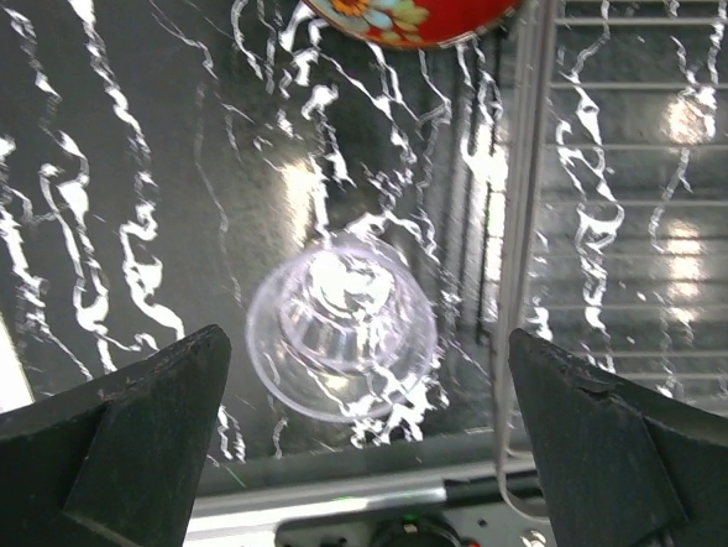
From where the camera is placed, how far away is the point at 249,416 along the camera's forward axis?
32.8 cm

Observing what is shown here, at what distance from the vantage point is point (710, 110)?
0.27m

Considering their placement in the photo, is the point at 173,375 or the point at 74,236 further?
the point at 74,236

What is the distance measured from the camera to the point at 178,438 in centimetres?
11.0

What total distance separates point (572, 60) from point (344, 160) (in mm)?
138

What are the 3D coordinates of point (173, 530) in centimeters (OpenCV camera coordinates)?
(-4.3, 5.8, 10.9)

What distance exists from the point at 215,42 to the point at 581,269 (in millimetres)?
250

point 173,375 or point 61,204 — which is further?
point 61,204

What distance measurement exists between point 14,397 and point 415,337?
10.78 inches

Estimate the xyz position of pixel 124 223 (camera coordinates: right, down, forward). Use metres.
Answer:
(-0.145, -0.030, 0.293)

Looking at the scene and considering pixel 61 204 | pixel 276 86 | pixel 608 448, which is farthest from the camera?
pixel 61 204

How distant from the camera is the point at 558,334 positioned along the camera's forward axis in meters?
0.31

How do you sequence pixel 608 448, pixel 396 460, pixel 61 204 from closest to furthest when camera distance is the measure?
pixel 608 448, pixel 61 204, pixel 396 460

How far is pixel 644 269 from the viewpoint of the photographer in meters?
0.29

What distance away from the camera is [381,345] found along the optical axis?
1.018ft

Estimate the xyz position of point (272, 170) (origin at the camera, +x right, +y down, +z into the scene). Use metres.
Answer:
(-0.053, -0.060, 0.282)

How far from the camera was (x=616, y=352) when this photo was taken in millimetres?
308

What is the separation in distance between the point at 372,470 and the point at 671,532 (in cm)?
30.1

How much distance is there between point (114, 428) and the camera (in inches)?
3.26

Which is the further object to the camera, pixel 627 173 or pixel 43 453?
pixel 627 173

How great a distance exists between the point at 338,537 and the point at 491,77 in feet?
1.07

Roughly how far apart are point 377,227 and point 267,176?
71mm

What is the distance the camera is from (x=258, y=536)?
1.168 feet
